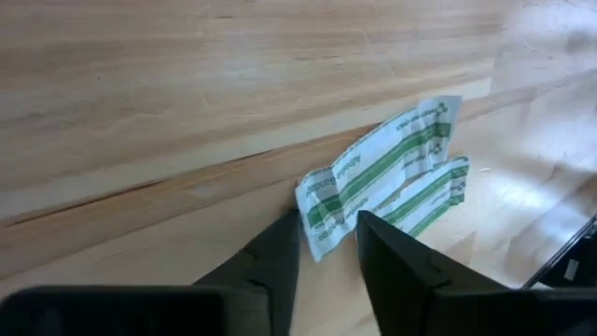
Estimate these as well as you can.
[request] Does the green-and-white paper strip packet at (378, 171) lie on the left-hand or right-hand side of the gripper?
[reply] Right
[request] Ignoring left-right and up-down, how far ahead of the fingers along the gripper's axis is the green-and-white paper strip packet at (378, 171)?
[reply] 1.9 centimeters
